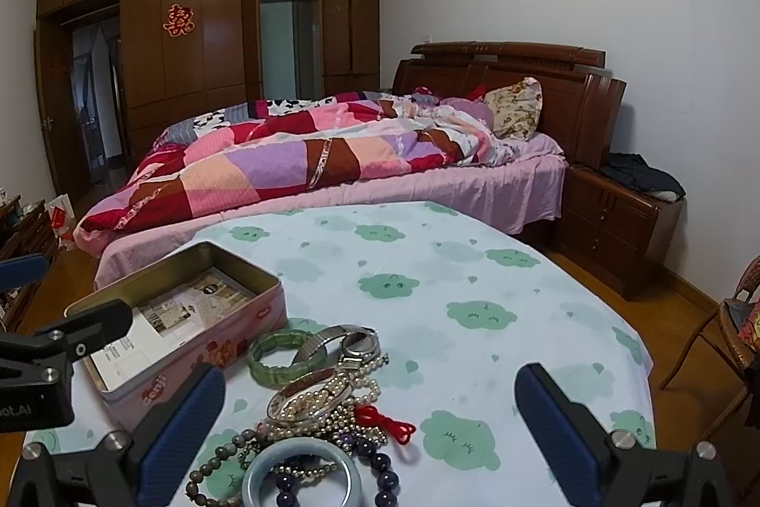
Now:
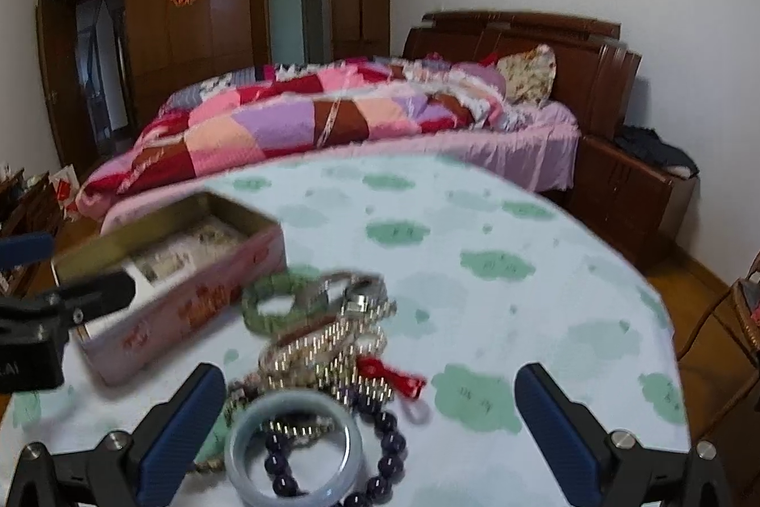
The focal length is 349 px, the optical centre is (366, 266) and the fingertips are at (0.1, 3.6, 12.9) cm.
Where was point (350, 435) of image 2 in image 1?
[350, 474]
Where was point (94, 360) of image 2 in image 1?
[112, 408]
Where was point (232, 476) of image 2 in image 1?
out of view
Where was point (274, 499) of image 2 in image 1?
out of view
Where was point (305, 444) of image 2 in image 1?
[311, 482]
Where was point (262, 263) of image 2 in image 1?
[265, 319]
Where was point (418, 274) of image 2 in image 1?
[408, 327]
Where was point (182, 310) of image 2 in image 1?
[194, 363]
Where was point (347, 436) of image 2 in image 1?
[348, 475]
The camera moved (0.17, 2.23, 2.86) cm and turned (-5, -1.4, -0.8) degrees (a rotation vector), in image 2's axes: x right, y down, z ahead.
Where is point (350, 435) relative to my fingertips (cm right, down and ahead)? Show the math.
Same point in image 1: (350, 474)
Lens distortion: too large to triangulate
Estimated depth ≈ 15.9 cm
Right of the camera ≈ -0.8 cm
Down from the camera ≈ 8.4 cm
From the fingertips = (right, down, depth) - fingertips = (-0.8, 8.4, 15.9) - (0.1, 3.6, 12.9) = (-0.9, 4.8, 3.0) cm
Between the fingers? no
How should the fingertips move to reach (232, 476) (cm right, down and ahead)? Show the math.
Same point in image 1: out of view, so can't triangulate
Estimated depth ≈ 14.1 cm
Right of the camera ≈ -6.7 cm
Down from the camera ≈ 10.4 cm
From the fingertips = (right, down, depth) - fingertips = (-6.7, 10.4, 14.1) - (0.1, 3.6, 12.9) = (-6.8, 6.8, 1.2) cm
Between the fingers? no
